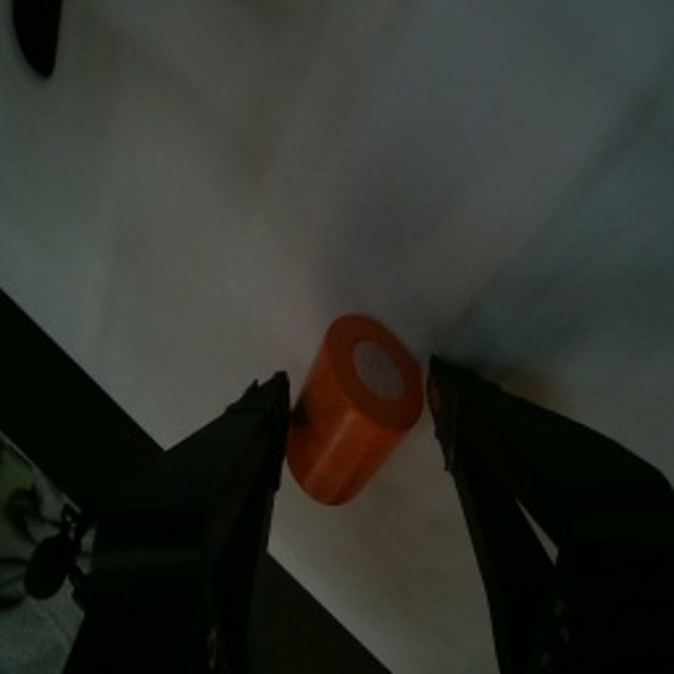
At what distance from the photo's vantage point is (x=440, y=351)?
0.123 metres
